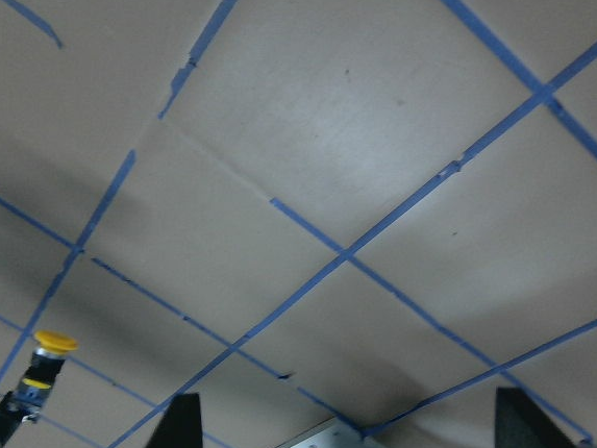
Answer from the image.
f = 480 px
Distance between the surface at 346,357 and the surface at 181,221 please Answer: Roughly 278 mm
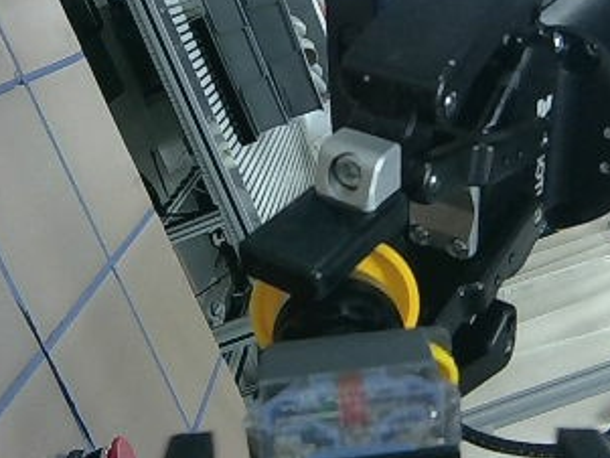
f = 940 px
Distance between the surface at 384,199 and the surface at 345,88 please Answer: Roughly 29 mm
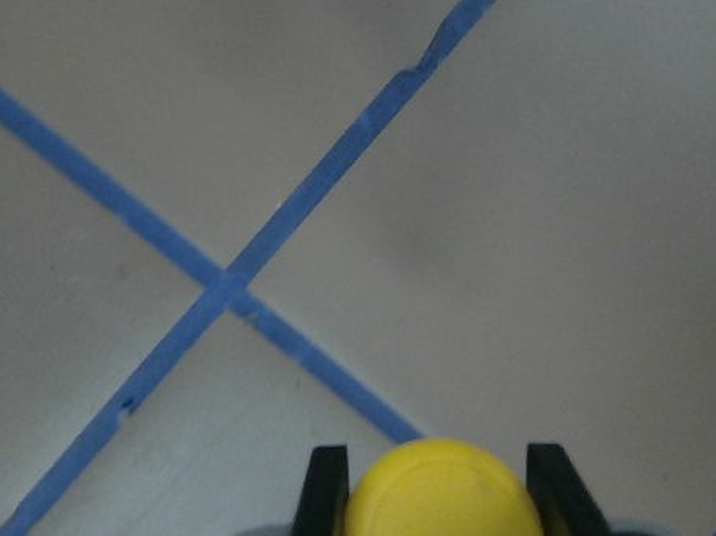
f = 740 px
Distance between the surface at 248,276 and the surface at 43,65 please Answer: Roughly 103 mm
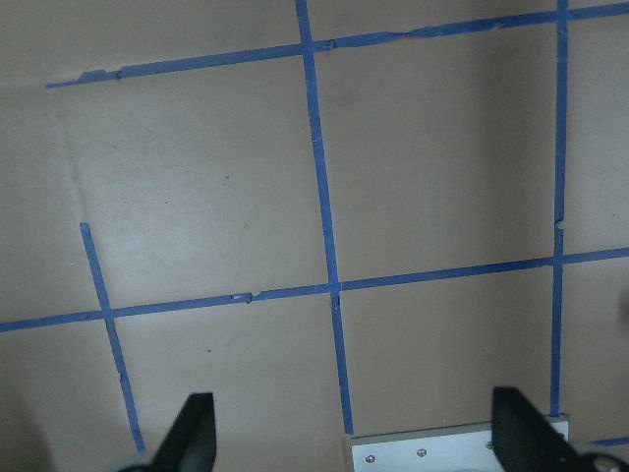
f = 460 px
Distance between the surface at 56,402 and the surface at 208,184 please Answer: Roughly 317 mm
